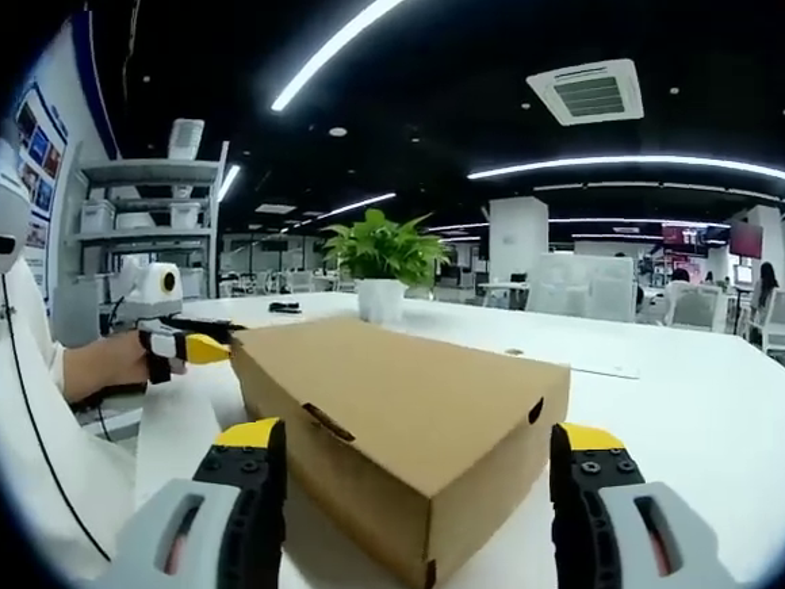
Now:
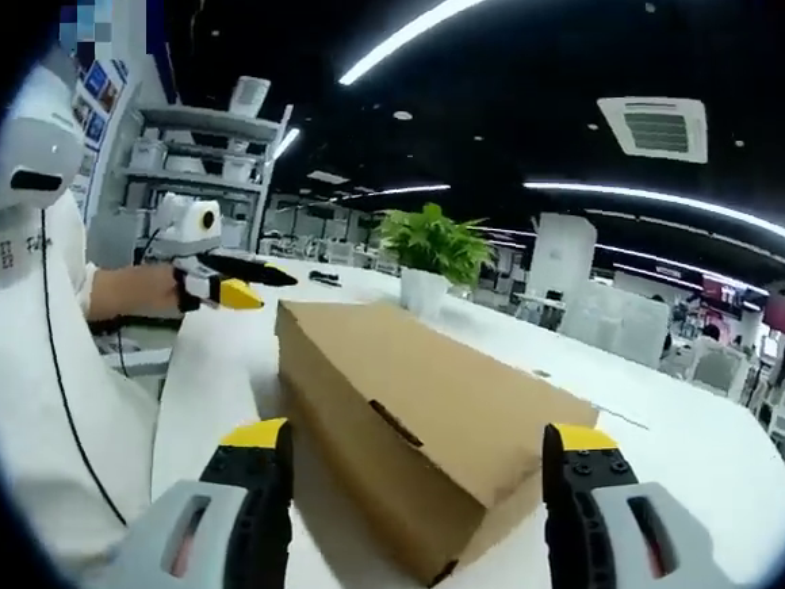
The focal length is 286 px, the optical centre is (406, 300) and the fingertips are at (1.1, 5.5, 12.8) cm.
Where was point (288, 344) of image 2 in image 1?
[247, 376]
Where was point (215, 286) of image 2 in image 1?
[181, 343]
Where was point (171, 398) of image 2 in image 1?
[145, 451]
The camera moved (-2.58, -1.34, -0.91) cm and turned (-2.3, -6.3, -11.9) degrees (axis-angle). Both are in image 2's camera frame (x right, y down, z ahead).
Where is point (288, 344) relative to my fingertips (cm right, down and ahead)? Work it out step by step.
Match in image 1: (247, 376)
Lens distortion: too large to triangulate
Estimated depth ≈ 26.8 cm
Right of the camera ≈ -11.8 cm
Down from the camera ≈ 4.5 cm
Offset = (right, down, depth) - fingertips = (-11.8, 4.5, 26.8) - (1.1, 5.5, 12.8) = (-12.9, -1.0, 14.0) cm
Between the fingers? no
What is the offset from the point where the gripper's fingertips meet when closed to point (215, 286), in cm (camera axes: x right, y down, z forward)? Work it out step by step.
Match in image 1: (181, 343)
Lens distortion: too large to triangulate
Estimated depth ≈ 24.8 cm
Right of the camera ≈ -19.8 cm
Down from the camera ≈ -1.5 cm
Offset = (right, down, depth) - fingertips = (-19.8, -1.5, 24.8) - (1.1, 5.5, 12.8) = (-20.9, -7.0, 12.0) cm
Between the fingers? no
